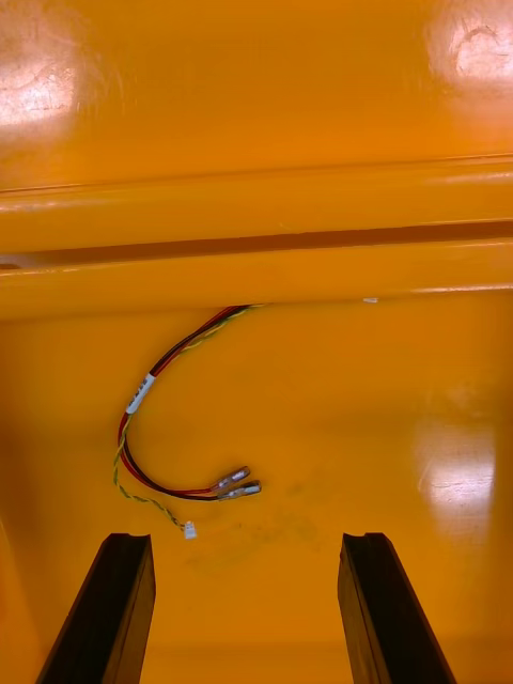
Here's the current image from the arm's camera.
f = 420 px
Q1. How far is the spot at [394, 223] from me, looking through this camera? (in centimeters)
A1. Approximately 11.2 cm.

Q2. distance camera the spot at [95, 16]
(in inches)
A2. Approximately 5.9 in.

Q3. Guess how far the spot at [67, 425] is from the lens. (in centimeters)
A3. Approximately 20.5 cm.

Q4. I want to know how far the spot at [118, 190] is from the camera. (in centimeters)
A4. Approximately 11.1 cm.

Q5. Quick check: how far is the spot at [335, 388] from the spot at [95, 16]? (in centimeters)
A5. Approximately 17.6 cm.

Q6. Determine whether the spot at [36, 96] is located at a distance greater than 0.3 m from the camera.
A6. No.

